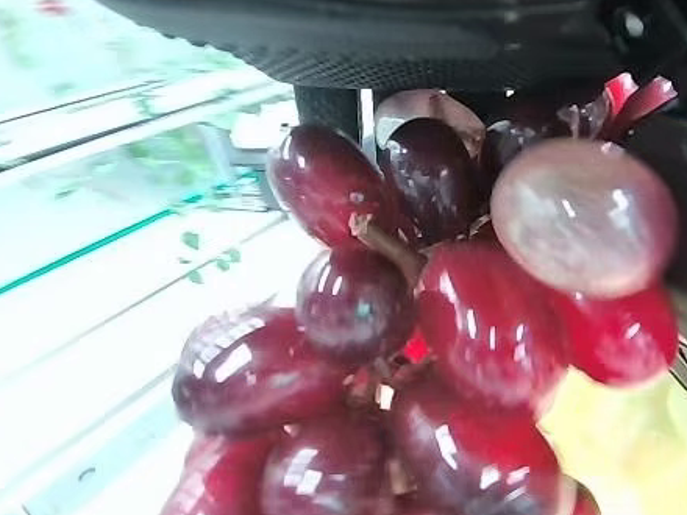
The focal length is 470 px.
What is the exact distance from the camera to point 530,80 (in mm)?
73

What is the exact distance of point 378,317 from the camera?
0.245ft

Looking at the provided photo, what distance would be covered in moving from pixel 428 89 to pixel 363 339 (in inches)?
1.89

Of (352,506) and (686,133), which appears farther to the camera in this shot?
(352,506)

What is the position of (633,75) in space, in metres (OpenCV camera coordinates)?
(0.039, -0.025, 0.057)

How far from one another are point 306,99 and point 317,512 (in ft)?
0.251

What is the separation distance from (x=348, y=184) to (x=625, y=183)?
0.144ft

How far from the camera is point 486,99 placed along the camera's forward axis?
92 millimetres

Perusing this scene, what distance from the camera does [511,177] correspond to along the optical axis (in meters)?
0.064

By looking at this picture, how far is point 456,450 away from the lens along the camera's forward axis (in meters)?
0.069

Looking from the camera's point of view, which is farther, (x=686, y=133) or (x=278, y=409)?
(x=278, y=409)

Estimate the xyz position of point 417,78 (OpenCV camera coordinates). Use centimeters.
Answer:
(1.2, -3.0, 7.6)

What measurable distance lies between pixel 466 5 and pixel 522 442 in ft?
0.193

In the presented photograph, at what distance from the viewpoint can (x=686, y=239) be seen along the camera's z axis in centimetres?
6.0

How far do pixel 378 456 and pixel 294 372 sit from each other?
0.019 meters

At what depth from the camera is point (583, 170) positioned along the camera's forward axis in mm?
63

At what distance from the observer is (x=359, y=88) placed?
0.087 m

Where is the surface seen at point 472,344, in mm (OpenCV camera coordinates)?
(18, 12, 66)

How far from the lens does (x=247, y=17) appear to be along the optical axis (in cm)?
5.6

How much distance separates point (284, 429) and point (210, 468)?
1.2cm
